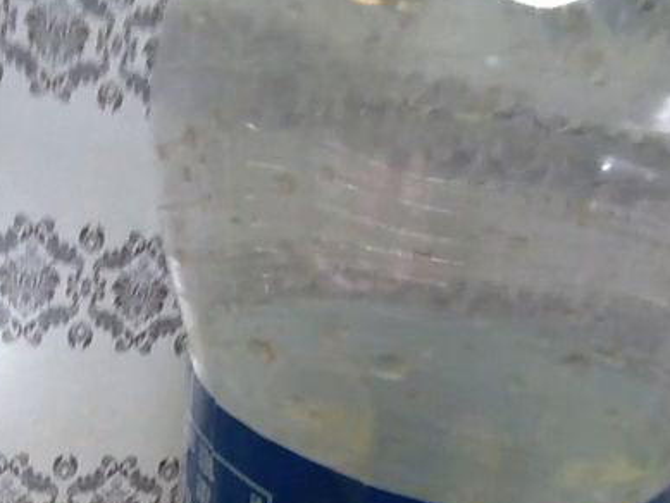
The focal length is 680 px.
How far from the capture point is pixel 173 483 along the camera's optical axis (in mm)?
414

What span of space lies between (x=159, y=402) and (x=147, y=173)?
13.6 centimetres

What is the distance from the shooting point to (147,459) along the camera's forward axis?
1.336 feet

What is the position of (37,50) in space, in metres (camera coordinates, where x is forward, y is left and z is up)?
(0.373, 0.157, 0.105)

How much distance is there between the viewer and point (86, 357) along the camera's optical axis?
1.287ft

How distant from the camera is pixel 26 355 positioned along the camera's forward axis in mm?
381

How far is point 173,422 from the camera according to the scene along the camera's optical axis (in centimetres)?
41.2

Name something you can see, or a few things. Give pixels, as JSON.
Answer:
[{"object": "clear plastic bottle", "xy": [495, 242]}]

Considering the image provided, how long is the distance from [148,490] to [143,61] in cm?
25.3

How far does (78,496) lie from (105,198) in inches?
6.94

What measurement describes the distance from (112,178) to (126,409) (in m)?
0.135

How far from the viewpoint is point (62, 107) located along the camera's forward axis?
1.245 feet

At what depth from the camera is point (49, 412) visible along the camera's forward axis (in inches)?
15.23

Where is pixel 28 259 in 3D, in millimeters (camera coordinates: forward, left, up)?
(379, 168, -5)

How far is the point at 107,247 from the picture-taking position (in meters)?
0.393
